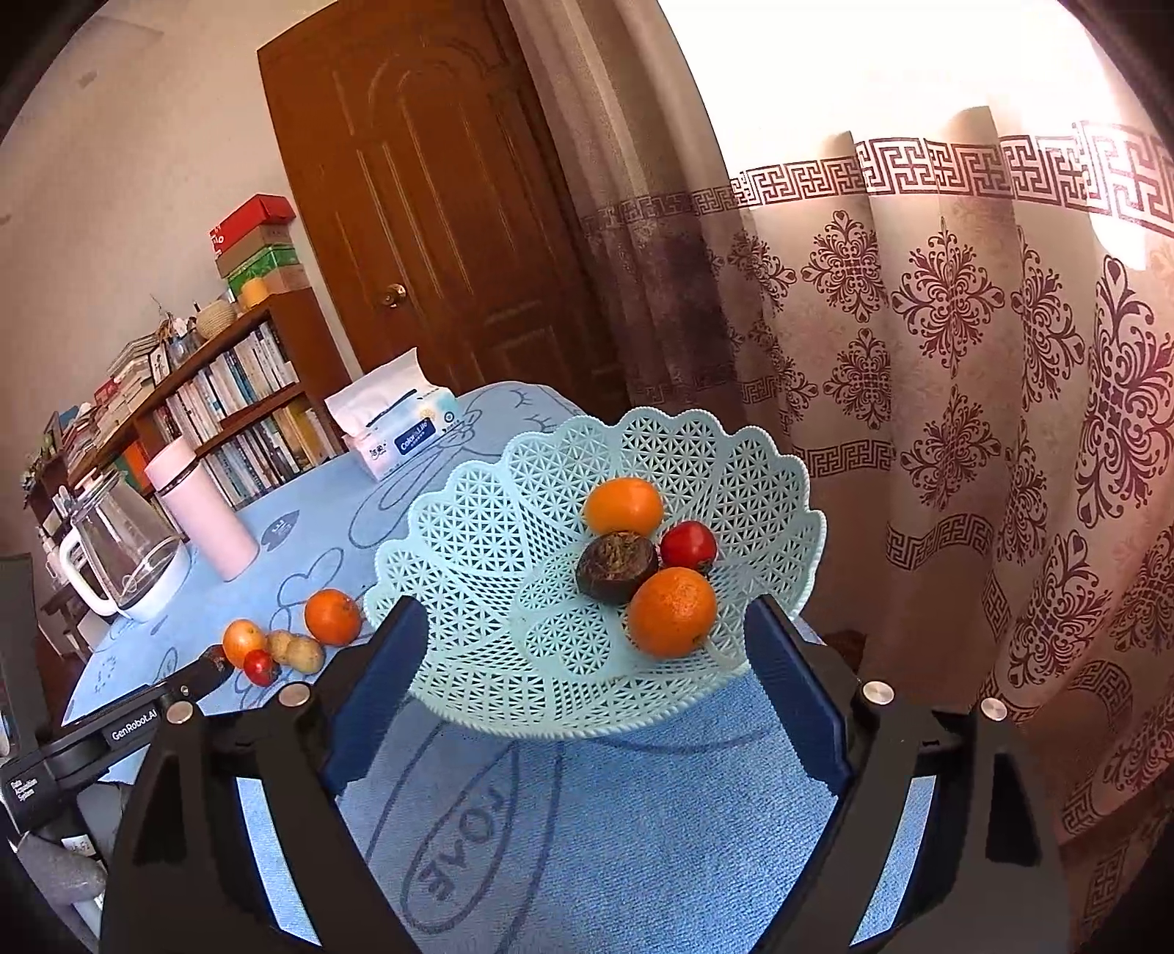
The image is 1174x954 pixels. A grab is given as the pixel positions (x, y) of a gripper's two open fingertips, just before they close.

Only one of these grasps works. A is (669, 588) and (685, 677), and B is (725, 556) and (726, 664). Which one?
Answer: A

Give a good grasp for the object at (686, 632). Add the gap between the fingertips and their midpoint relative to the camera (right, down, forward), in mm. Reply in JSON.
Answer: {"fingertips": [[616, 648], [735, 607]], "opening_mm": 55, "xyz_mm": [41, 65, 187]}

